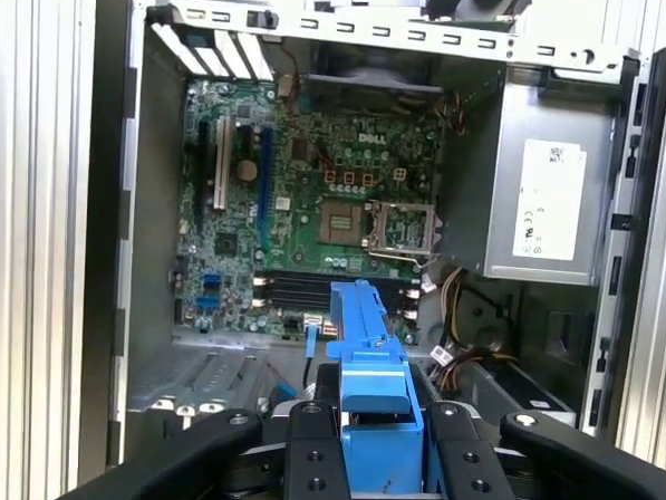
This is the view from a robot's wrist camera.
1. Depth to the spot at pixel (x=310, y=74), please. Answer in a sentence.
The spot at pixel (x=310, y=74) sits about 28.7 cm away.
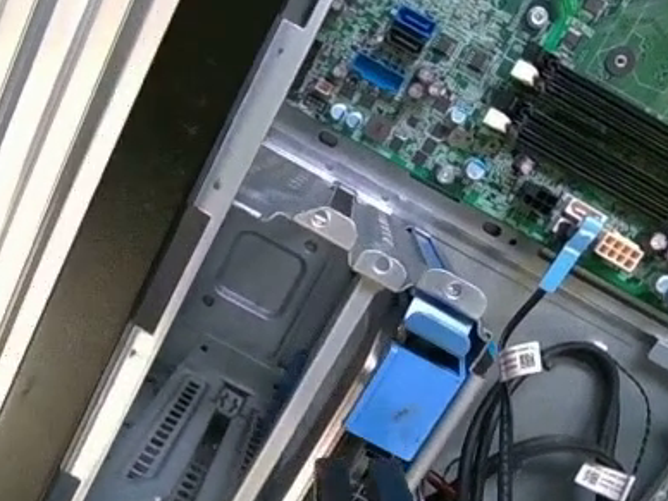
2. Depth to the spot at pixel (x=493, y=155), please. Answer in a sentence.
The spot at pixel (x=493, y=155) sits about 30.0 cm away.
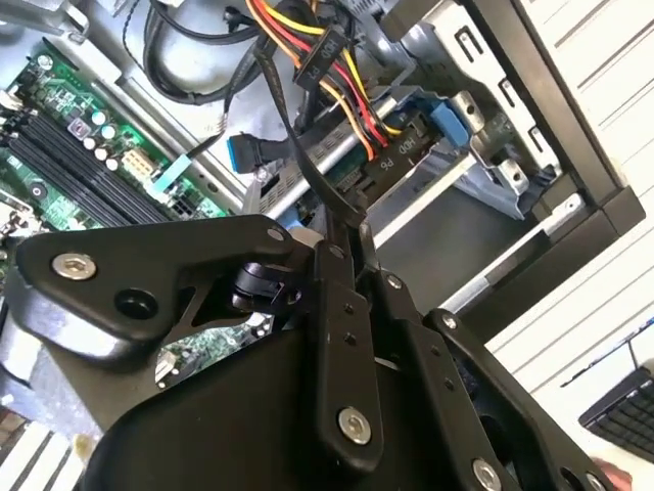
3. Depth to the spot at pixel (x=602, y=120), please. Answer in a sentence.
The spot at pixel (x=602, y=120) sits about 33.8 cm away.
